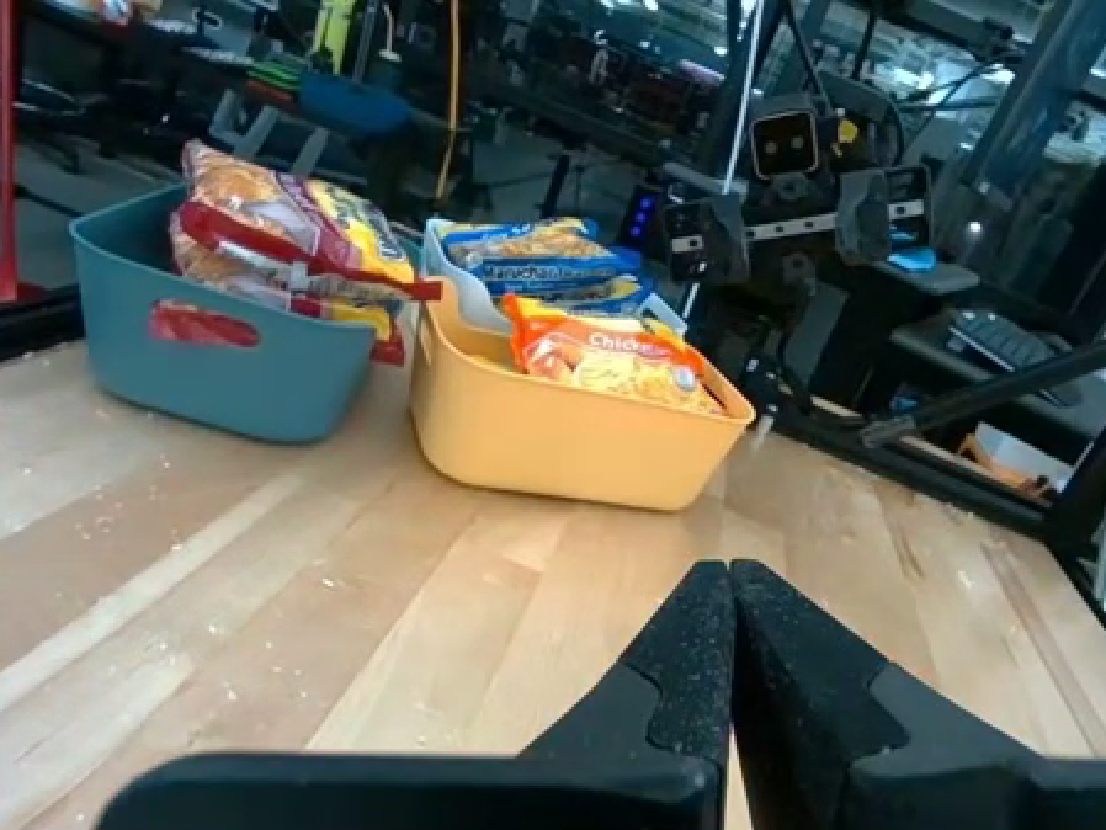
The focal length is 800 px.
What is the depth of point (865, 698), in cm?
6.7
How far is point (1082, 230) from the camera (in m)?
3.431
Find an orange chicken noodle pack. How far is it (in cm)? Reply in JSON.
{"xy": [621, 355], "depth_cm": 49.9}
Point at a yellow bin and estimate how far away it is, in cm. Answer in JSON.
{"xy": [518, 432], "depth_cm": 45.4}
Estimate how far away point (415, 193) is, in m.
2.433
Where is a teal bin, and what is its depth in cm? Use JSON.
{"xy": [272, 392], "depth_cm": 40.4}
